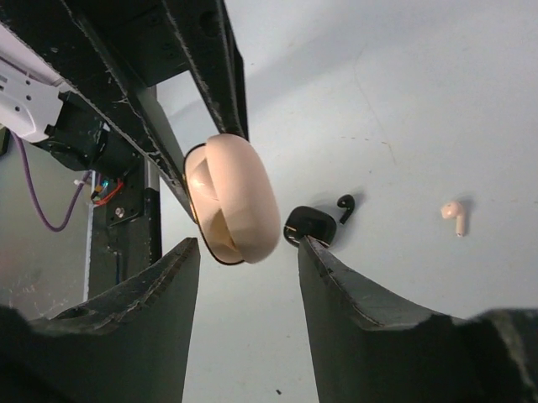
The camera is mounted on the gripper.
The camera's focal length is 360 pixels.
> How far does the earbud seen at <453, 210> sit from the gripper fingertips?
(a) 9.9 in
(b) 26.7 in
(c) 16.2 in
(a) 9.9 in
